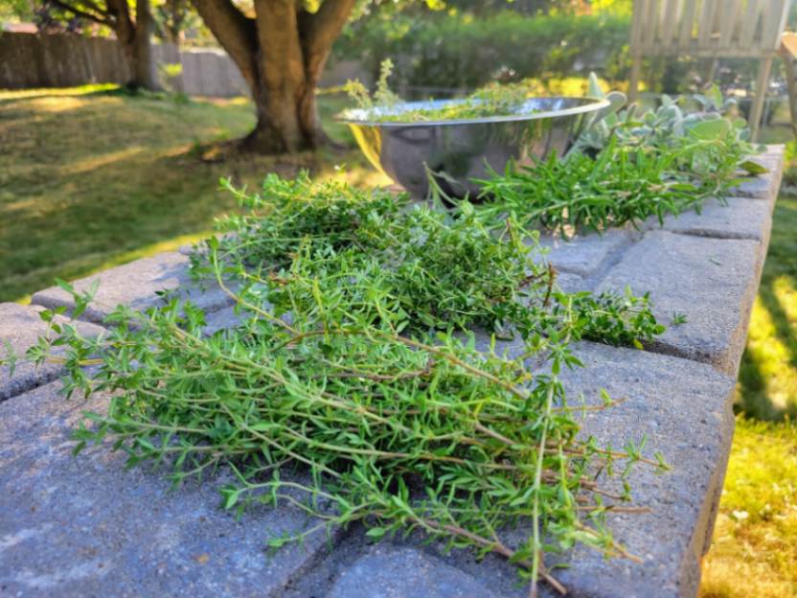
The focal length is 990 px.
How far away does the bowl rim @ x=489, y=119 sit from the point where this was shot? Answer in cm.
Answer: Around 97.0 centimetres.
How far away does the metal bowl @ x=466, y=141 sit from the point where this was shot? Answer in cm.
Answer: Around 97.9 centimetres.
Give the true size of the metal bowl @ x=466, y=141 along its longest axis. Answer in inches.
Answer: Around 9.9 inches, longest side.
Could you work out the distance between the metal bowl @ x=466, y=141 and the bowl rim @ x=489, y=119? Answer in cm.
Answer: It comes to 3.1 centimetres.
